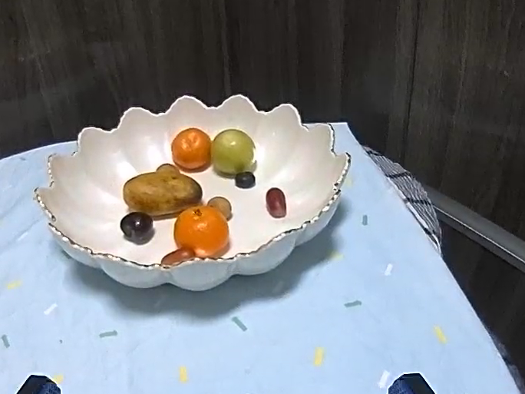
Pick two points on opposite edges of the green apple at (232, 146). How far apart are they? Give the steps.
Actual span ≈ 5.1 cm
Edges: (232, 128), (232, 177)
Span in the image = 177 − 128 = 49 px
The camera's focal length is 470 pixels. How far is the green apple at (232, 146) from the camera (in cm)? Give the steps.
Depth = focal length × actual span ÷ span in the image = 470 × 5.1 ÷ 49 = 48.9 cm
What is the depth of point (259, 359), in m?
0.33
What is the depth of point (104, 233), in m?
0.44
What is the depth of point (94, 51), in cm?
66.2
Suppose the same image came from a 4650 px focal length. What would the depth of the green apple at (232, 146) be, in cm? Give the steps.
Depth = focal length × actual span ÷ span in the image = 4650 × 5.1 ÷ 49 = 484.0 cm
